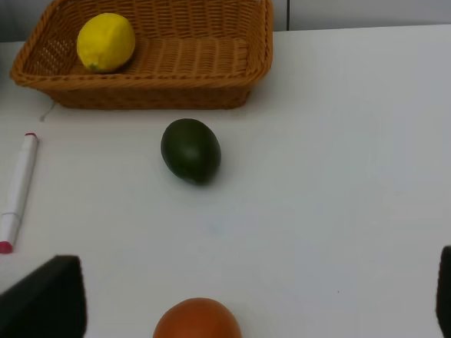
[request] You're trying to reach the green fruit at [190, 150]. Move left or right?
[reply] left
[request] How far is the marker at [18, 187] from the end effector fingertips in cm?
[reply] 44.4
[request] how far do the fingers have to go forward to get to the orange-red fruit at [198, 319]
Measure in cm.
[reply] 16.7
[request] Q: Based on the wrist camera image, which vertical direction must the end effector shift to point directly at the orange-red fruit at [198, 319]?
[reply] down
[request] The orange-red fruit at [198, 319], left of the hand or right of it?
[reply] left
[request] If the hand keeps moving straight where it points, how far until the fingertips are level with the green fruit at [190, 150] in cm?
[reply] 32.7
